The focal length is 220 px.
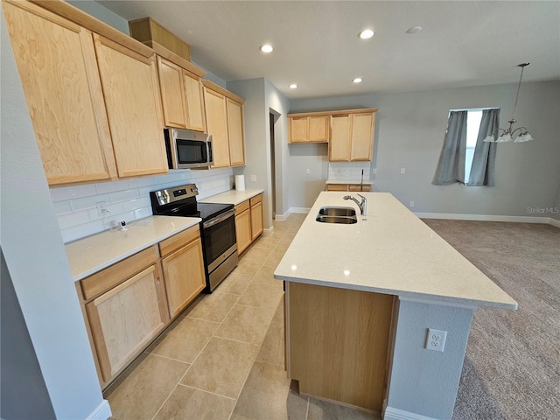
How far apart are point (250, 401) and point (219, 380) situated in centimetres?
27

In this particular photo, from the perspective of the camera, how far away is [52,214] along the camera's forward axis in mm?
1035

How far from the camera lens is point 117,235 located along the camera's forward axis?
5.62 feet

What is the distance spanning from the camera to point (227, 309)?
2.19 meters

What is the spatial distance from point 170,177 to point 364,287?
2.36 m

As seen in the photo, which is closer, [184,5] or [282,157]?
[184,5]

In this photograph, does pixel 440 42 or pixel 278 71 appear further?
pixel 278 71

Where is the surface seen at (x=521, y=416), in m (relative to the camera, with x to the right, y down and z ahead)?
(1.36, 1.16, 1.25)

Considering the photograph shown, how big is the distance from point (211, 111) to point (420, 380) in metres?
3.10

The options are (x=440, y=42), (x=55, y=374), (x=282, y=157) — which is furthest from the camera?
(x=282, y=157)

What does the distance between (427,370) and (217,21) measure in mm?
2973

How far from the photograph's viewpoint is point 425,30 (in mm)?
2229

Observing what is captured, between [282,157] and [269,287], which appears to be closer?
[269,287]

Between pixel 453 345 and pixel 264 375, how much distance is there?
3.77 feet

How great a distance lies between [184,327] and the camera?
1963 millimetres

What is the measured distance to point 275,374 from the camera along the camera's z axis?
1.53 meters

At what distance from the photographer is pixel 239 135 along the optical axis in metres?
3.58

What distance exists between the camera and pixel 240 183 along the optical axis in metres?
3.80

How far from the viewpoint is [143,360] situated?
64.7 inches

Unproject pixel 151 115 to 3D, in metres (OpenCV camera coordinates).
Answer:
(-1.09, -0.81, 1.90)

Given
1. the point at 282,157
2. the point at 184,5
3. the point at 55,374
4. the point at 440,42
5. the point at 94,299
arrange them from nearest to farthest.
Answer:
the point at 55,374 < the point at 94,299 < the point at 184,5 < the point at 440,42 < the point at 282,157

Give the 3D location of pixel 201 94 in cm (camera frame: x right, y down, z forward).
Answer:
(-90, -132, 256)

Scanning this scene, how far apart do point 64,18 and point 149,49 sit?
1.89ft
